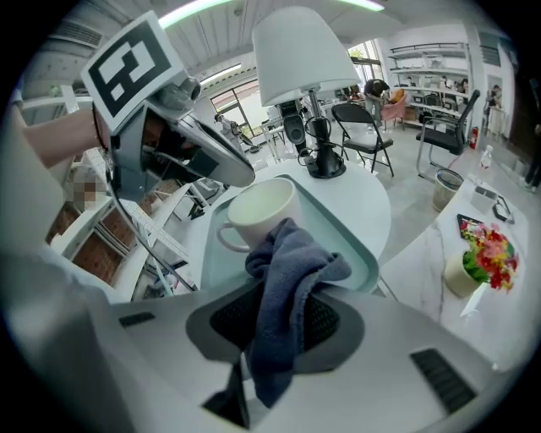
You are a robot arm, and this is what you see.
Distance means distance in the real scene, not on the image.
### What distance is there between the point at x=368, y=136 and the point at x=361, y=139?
4.3 inches

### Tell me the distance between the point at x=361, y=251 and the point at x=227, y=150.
7.8 inches

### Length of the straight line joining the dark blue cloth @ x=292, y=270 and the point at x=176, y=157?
5.3 inches

